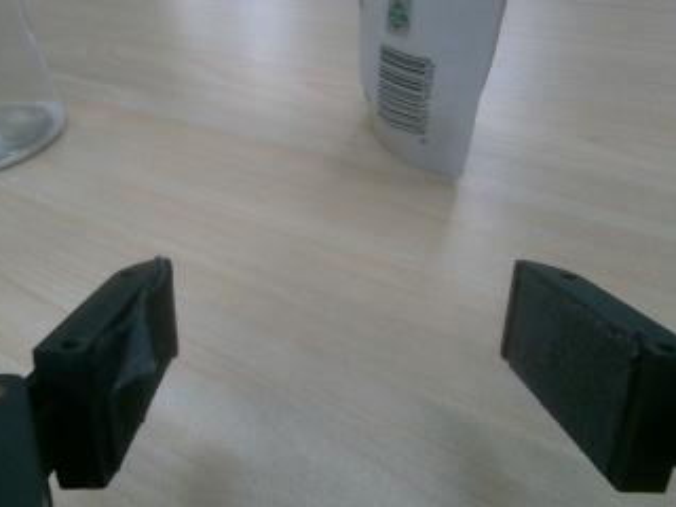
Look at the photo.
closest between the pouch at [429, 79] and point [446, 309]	point [446, 309]
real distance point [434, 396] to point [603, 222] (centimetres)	10.0
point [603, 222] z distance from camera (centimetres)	17.5
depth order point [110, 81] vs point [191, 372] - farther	point [110, 81]
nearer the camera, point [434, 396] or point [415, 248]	point [434, 396]
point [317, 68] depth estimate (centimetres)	27.3
